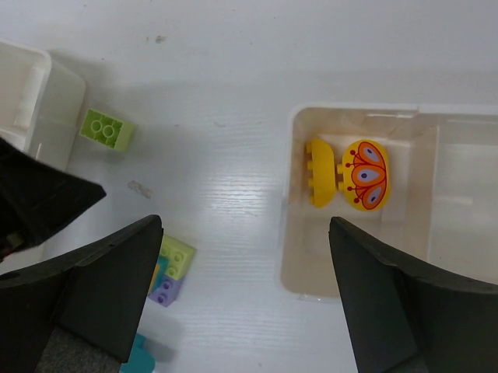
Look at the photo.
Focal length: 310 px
To tow the small white container seen at (42, 93) toward the nearer side edge of the picture, do you pull it right?
no

Would the pale green lego seen at (106, 130) be in the half of this photo touching the neighbouring image if the neighbour went on the right?
no

